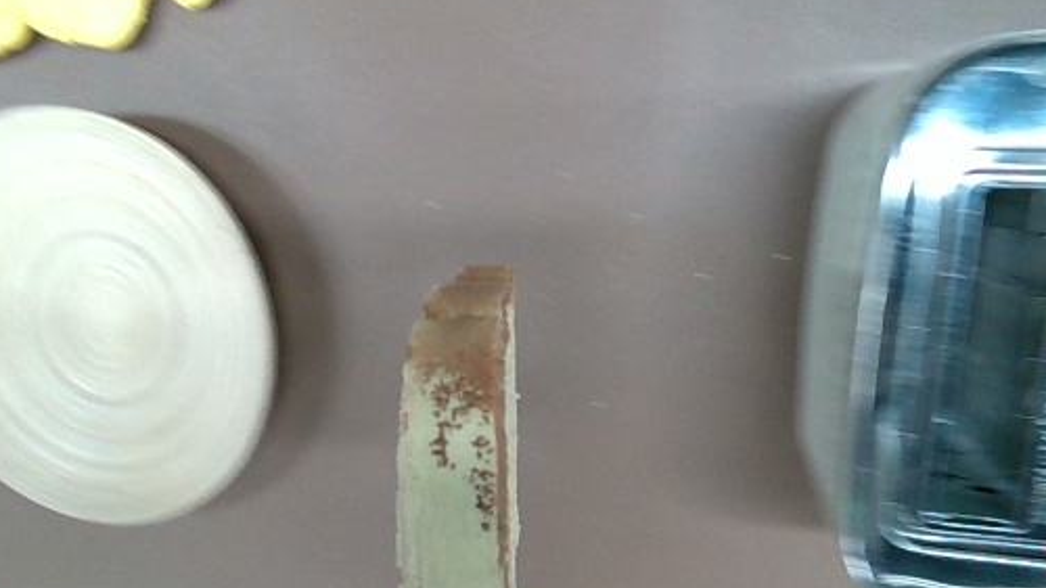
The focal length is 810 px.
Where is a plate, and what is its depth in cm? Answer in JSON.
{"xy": [82, 302], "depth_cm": 59.8}
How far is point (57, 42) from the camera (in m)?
0.568
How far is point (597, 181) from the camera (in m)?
0.512
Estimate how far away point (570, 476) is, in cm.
56.2
